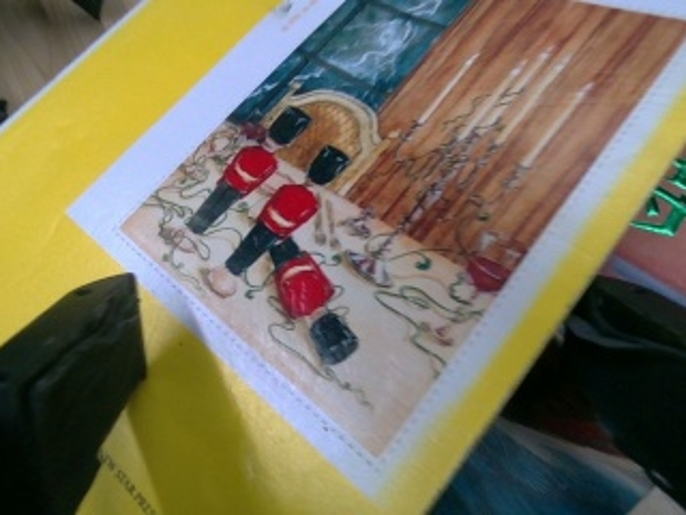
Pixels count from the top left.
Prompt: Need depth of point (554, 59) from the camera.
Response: Looks like 4.2 inches.

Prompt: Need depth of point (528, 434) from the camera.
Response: Looks like 3.8 inches.

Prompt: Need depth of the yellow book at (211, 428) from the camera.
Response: Looks like 3.5 inches.

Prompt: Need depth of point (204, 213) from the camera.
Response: Looks like 4.2 inches.

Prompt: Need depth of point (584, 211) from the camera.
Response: Looks like 3.6 inches.

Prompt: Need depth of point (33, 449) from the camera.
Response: Looks like 2.1 inches.

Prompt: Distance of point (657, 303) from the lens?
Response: Its depth is about 2.9 inches.

